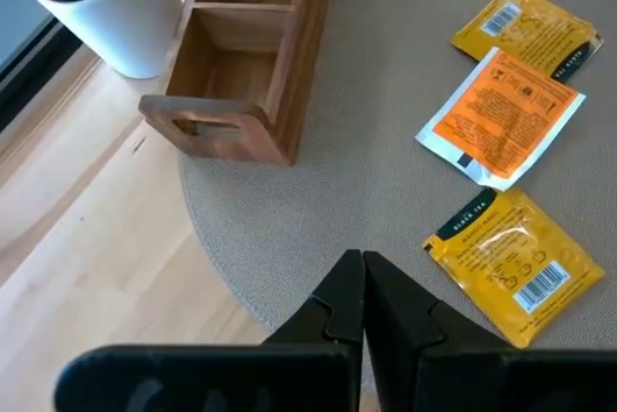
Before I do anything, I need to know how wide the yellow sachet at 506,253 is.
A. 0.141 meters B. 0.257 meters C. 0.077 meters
C. 0.077 meters
